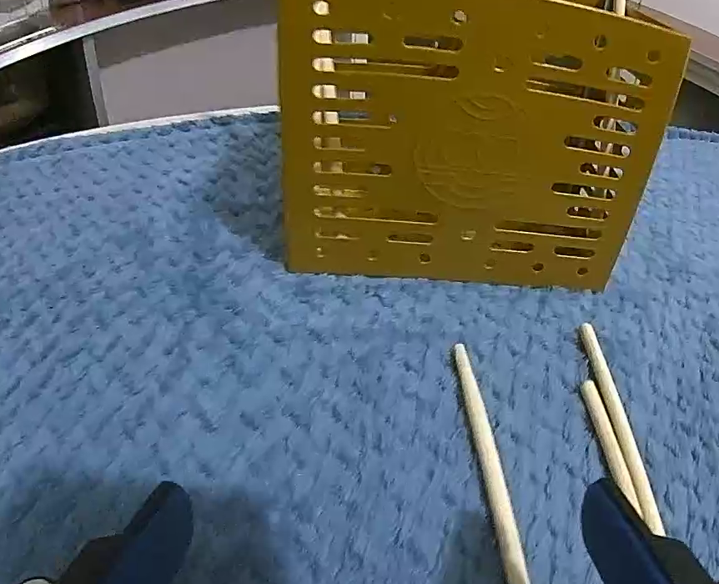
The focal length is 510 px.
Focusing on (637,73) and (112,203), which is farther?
(112,203)

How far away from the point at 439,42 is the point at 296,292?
11.7 cm

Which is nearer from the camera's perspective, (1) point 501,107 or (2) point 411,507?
(2) point 411,507

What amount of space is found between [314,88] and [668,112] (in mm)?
136

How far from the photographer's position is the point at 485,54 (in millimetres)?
162

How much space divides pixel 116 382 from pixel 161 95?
947 mm

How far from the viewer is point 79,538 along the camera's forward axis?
0.134 metres

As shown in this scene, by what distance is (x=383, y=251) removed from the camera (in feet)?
0.728

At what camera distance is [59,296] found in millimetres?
215

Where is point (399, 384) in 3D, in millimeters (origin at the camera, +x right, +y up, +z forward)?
(15, -34, 186)

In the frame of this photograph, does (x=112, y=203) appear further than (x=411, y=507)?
Yes

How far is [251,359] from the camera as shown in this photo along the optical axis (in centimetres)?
19.2

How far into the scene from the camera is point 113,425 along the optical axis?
167 mm

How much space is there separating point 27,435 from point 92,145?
0.244m

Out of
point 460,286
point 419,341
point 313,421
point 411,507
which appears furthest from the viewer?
point 460,286

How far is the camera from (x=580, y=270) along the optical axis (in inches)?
8.88

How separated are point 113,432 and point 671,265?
0.936ft

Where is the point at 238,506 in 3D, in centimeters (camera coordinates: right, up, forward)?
(-3.8, -6.6, 14.8)

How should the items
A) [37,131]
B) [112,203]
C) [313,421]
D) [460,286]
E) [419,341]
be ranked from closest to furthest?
1. [313,421]
2. [419,341]
3. [460,286]
4. [112,203]
5. [37,131]

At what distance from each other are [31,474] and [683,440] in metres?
0.247

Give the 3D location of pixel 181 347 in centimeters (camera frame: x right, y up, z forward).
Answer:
(-7.1, -2.1, 19.5)

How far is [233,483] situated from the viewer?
0.154 m

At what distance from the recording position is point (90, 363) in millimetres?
188
